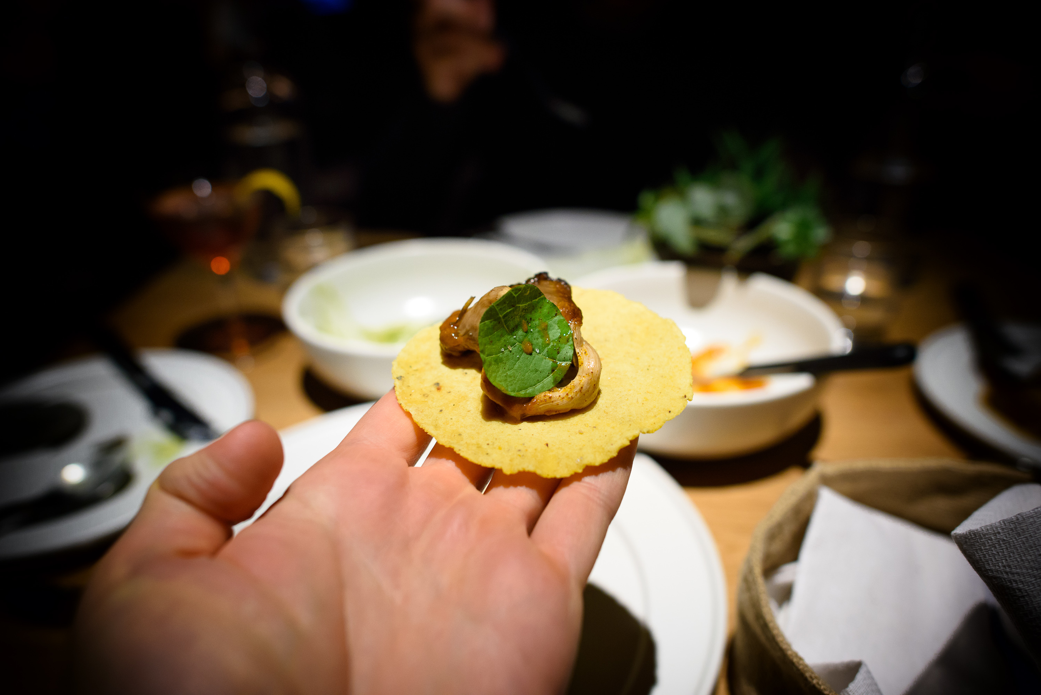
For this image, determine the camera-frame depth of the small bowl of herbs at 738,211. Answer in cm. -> 49.1 cm, roughly.
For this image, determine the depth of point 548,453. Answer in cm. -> 22.9 cm, roughly.
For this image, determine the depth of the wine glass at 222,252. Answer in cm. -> 47.5 cm, roughly.
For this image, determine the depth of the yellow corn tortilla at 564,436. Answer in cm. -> 23.4 cm, roughly.
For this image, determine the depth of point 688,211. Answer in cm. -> 49.6 cm, roughly.
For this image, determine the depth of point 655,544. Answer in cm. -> 28.7 cm, roughly.
